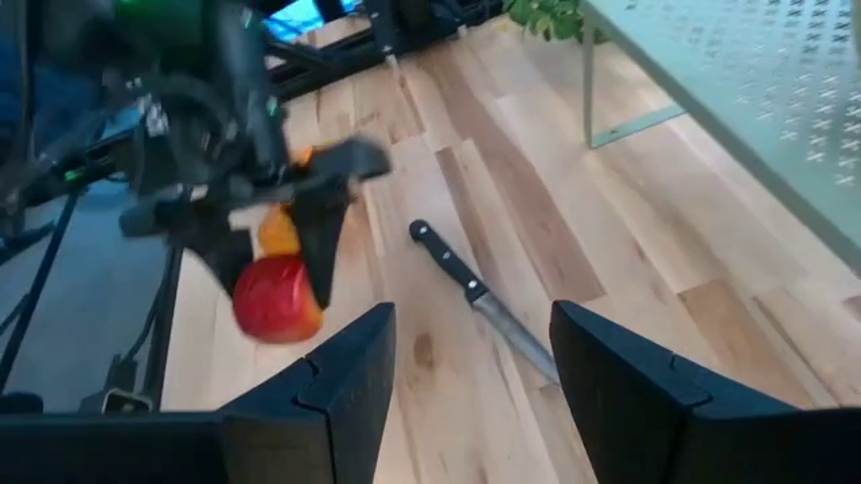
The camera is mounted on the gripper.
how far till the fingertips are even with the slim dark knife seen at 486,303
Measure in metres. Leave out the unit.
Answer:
0.223
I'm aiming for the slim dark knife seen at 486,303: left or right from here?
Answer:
right
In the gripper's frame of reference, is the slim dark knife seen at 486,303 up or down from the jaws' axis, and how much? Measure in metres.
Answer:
down: 0.116
